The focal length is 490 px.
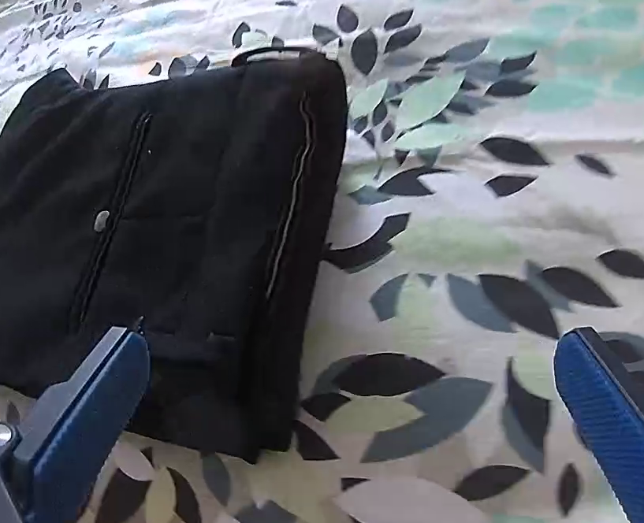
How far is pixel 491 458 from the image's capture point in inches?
7.18

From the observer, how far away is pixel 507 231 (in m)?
0.228

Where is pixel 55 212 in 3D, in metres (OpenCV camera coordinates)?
(-0.165, -0.025, 0.268)

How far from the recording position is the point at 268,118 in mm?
216

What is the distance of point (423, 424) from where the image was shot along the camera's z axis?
0.648 feet

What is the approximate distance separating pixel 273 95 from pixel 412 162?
9.0 cm

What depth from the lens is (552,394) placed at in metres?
0.186

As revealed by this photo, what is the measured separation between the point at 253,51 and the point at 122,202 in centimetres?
17.4

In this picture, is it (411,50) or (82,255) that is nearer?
(82,255)

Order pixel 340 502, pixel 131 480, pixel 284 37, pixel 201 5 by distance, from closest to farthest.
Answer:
1. pixel 340 502
2. pixel 131 480
3. pixel 284 37
4. pixel 201 5

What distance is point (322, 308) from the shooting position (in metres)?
0.232

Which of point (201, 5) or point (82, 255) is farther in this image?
point (201, 5)

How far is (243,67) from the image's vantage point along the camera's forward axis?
0.239 m

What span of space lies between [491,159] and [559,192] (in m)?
0.043

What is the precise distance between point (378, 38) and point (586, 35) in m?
0.152

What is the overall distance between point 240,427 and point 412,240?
0.121 metres

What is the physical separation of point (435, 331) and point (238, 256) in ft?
0.306

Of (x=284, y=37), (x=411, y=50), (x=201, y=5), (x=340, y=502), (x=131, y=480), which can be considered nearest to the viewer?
(x=340, y=502)

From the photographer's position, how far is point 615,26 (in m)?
0.271

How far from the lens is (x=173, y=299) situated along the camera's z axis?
0.211 m

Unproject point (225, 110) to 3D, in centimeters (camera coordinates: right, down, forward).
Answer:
(-5.0, -7.5, 23.4)

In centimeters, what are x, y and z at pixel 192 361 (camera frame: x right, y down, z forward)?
(-5.3, 4.2, 19.2)

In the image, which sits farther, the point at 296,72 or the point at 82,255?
the point at 82,255
